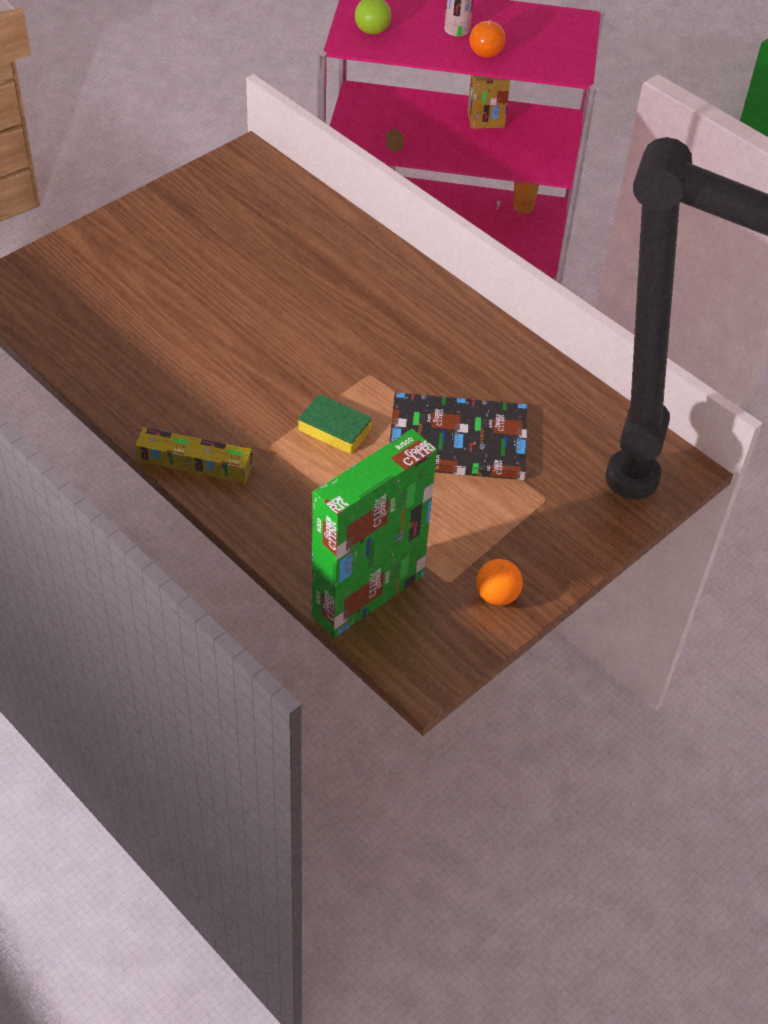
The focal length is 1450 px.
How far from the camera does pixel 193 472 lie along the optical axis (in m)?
2.489

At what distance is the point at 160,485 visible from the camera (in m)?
2.471

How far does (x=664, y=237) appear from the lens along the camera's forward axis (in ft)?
6.873

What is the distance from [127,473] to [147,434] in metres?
1.036

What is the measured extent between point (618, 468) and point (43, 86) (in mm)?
2765

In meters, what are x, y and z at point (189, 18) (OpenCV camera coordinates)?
(-0.639, -1.621, 4.762)

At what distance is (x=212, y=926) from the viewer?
104.92 inches

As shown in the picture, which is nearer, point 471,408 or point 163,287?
point 471,408

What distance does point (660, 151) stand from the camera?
202.3 cm

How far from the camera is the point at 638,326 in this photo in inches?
88.06

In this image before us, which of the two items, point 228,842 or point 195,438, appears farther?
point 195,438

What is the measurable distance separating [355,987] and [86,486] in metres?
1.380

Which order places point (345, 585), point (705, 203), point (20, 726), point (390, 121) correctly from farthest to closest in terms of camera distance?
1. point (390, 121)
2. point (20, 726)
3. point (345, 585)
4. point (705, 203)

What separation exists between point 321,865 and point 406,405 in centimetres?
95.1

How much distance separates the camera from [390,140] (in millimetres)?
3121

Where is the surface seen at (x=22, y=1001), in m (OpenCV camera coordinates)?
(-0.667, 0.904, 2.675)

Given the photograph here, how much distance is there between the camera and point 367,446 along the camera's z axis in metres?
2.546
